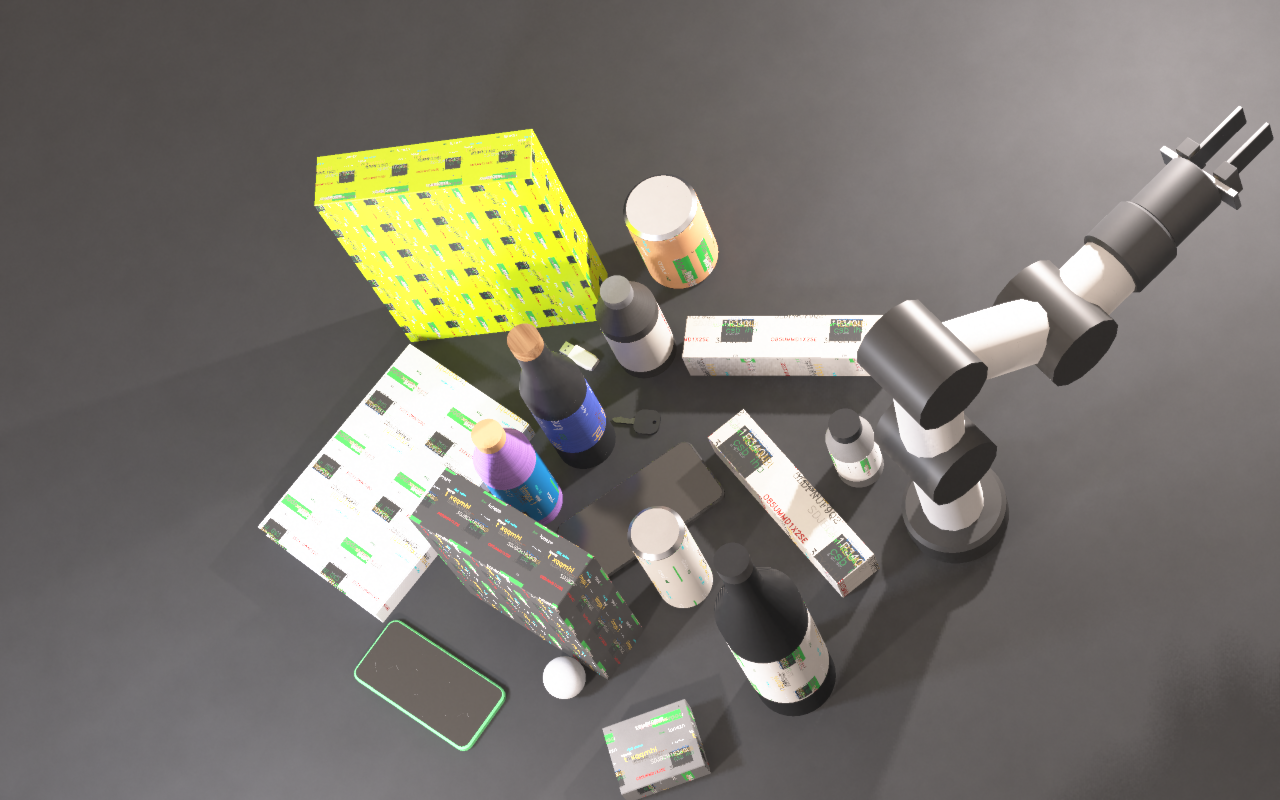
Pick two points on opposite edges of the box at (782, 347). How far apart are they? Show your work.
True size ≈ 5.7 cm
Edges: (782, 316), (782, 375)
Apparent size = 375 − 316 = 59 px
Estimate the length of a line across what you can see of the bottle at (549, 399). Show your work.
True size ≈ 5.8 cm
Edges: (531, 411), (584, 379)
Apparent size = √((584 − 531)² + (411 − 379)²) = 62 px
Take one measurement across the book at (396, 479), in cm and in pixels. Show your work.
True size ≈ 23.9 cm
Edges: (320, 575), (472, 386)
Apparent size = √((472 − 320)² + (575 − 386)²) = 243 px
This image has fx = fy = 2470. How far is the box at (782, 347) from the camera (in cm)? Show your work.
Depth = focal length × true size ÷ apparent size = 2470 × 5.7 ÷ 59 = 238.6 cm
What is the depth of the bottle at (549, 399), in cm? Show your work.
Depth = focal length × true size ÷ apparent size = 2470 × 5.8 ÷ 62 = 231.1 cm
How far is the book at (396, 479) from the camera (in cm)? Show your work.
Depth = focal length × true size ÷ apparent size = 2470 × 23.9 ÷ 243 = 242.9 cm
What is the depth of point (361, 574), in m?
2.40
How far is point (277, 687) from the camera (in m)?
2.40
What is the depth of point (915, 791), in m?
2.21
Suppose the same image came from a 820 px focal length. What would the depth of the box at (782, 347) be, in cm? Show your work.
Depth = focal length × true size ÷ apparent size = 820 × 5.7 ÷ 59 = 79.2 cm
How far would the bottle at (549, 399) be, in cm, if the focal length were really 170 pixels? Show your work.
Depth = focal length × true size ÷ apparent size = 170 × 5.8 ÷ 62 = 15.9 cm
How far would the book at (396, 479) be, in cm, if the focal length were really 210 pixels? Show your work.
Depth = focal length × true size ÷ apparent size = 210 × 23.9 ÷ 243 = 20.7 cm
